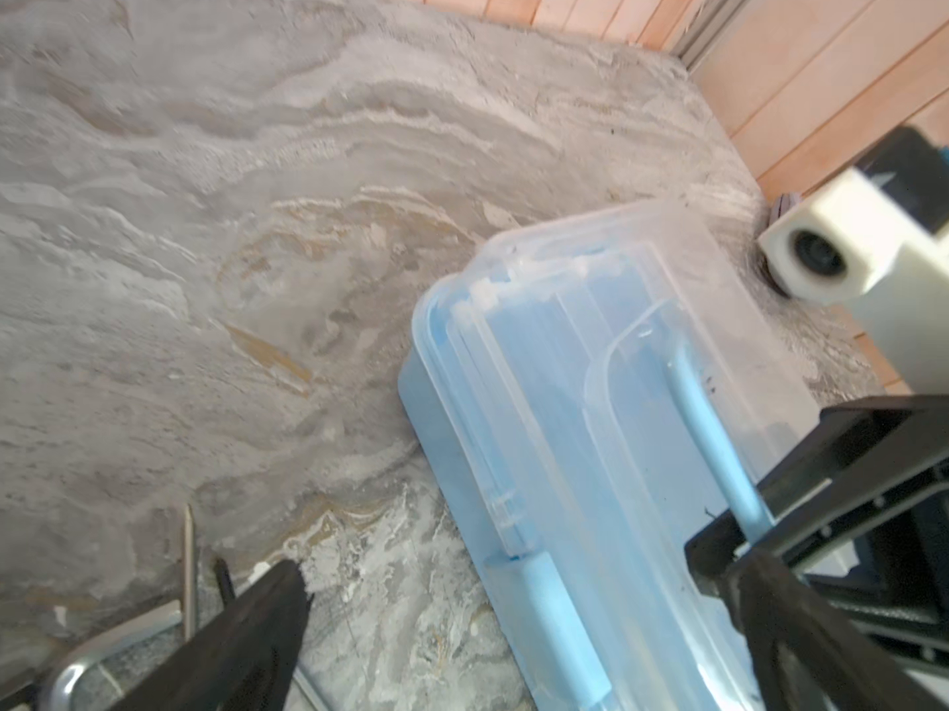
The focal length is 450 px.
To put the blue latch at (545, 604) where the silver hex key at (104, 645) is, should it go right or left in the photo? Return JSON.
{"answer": "left"}

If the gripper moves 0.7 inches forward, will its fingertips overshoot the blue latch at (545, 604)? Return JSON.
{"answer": false}

